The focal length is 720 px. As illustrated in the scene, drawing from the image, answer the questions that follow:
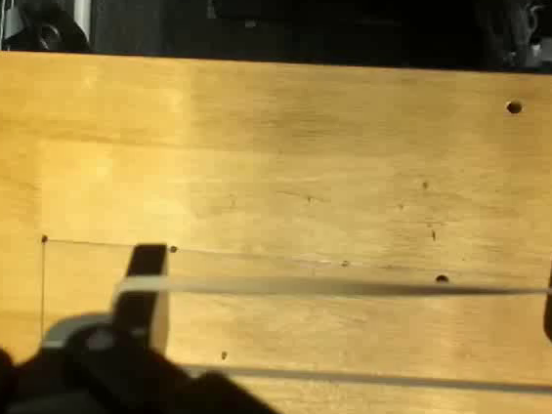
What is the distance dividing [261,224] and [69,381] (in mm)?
430

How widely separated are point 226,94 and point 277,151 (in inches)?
2.30

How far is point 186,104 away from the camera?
0.538 metres

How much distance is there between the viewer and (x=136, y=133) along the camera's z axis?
543mm

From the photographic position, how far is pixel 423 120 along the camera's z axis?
52.3cm

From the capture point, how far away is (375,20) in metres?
1.326

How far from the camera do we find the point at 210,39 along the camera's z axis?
138.4 centimetres

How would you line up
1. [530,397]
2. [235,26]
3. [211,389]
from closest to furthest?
1. [211,389]
2. [530,397]
3. [235,26]

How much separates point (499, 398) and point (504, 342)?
41 mm

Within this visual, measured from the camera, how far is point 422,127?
1.716ft

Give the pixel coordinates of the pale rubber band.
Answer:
[300, 287]

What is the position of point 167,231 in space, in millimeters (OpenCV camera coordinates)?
(-84, 19, 547)

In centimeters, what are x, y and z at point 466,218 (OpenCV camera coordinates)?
(13.5, 0.7, 52.5)

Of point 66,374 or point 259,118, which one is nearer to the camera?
point 66,374

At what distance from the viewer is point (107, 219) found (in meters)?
0.551

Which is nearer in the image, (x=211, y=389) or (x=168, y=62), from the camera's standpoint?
(x=211, y=389)

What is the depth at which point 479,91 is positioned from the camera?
518 mm

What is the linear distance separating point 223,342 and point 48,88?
23.9cm
